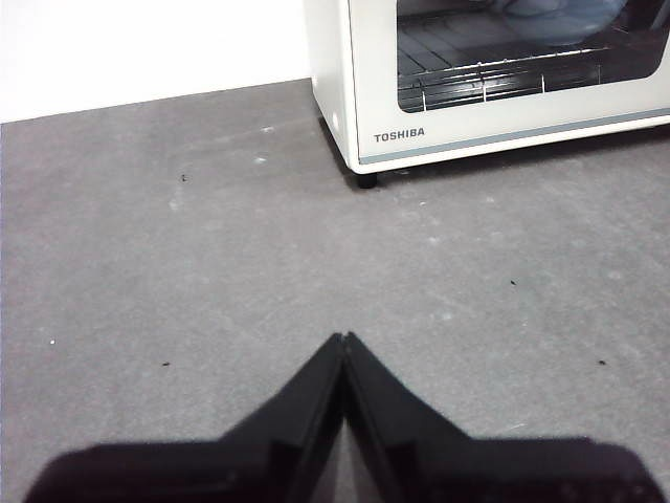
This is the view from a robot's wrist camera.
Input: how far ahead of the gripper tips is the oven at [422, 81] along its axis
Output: 28 cm
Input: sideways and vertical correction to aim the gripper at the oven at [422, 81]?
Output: Right: 6 cm, up: 7 cm
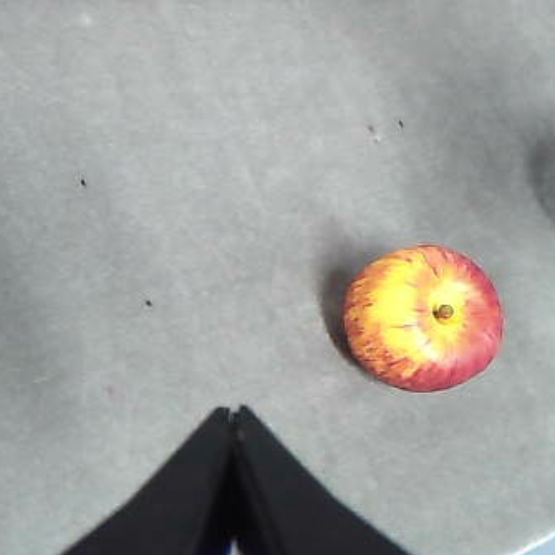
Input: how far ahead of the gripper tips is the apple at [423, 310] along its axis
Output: 23 cm
